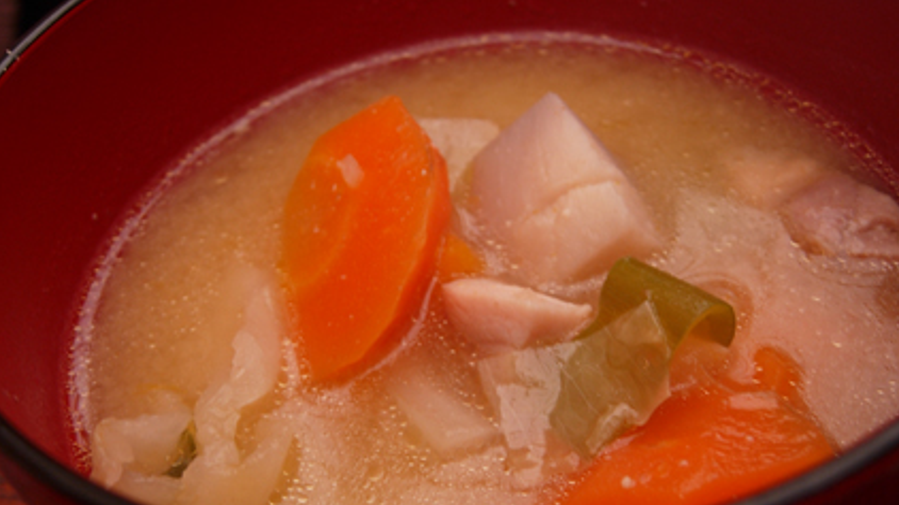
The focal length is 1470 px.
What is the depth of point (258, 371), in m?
0.177
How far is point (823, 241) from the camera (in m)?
0.185
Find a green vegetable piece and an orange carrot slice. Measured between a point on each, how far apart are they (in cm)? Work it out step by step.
Green vegetable piece: at (631, 352), depth ~ 16.2 cm
Orange carrot slice: at (693, 457), depth ~ 15.5 cm
Difference across the image ~ 1.2 cm
Depth difference = 16.2 - 15.5 = 0.7 cm
Straight-line distance = sqrt(difference across the image**2 + depth difference**2) = sqrt(1.2**2 + 0.7**2) = 1.4 cm
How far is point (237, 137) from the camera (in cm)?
22.0
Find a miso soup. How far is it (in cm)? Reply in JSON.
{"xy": [499, 305], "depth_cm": 17.4}
